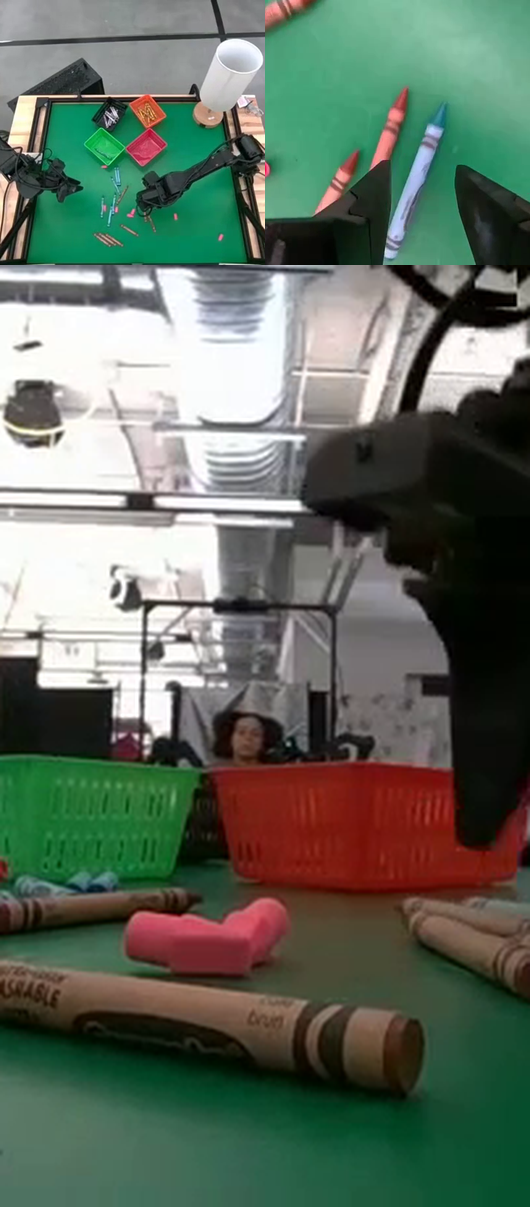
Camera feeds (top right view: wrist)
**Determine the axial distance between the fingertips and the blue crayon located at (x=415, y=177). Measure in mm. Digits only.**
15

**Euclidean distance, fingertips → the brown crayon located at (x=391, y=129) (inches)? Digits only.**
1.3

